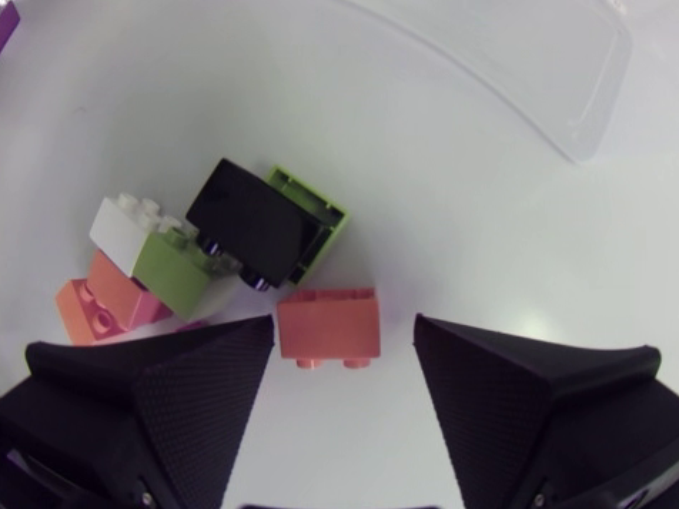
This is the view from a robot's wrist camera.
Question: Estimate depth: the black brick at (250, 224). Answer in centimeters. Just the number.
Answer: 8

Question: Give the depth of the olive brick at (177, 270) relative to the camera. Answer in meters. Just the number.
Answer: 0.10

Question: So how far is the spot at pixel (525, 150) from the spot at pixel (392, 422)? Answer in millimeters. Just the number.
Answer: 133

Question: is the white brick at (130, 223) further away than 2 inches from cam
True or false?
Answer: true

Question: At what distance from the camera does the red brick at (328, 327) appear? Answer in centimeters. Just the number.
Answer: 11

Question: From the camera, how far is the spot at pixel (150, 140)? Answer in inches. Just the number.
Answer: 5

